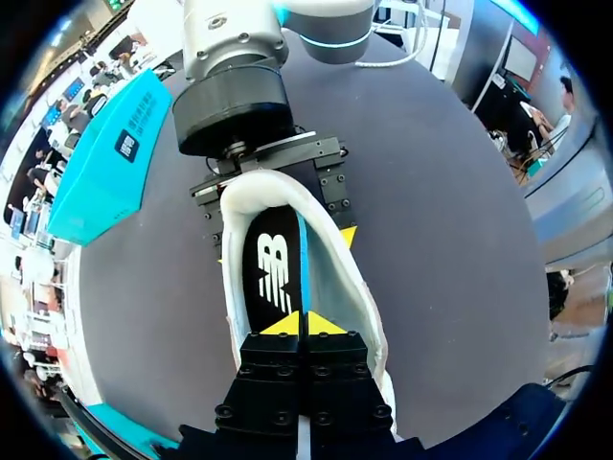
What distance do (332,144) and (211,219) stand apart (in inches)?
4.68

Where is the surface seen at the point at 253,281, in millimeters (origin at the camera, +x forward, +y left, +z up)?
(127, 33, -30)

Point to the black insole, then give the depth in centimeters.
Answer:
[273,269], 12.1 centimeters

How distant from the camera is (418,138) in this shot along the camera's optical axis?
0.765 feet

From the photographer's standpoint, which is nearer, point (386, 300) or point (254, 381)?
point (254, 381)

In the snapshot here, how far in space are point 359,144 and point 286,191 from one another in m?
0.183

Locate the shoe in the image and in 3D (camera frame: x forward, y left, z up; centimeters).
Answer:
(231, 278), at (12.5, 4.8, -2.8)

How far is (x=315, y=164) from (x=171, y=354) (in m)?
0.281

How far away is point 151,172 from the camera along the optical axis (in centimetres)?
29.0

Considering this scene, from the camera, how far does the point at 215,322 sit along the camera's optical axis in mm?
198

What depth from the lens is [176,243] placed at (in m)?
0.234

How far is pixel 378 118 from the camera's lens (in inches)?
9.88

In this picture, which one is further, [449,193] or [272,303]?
[449,193]

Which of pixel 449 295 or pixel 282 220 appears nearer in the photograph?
pixel 282 220

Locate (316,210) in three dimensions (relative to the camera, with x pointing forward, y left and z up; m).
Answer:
(0.105, -0.006, 0.013)

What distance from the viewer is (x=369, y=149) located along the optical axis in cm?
23.6

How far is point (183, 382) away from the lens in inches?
6.94

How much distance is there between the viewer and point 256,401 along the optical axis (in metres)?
0.050

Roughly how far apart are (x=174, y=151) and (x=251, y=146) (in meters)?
0.287
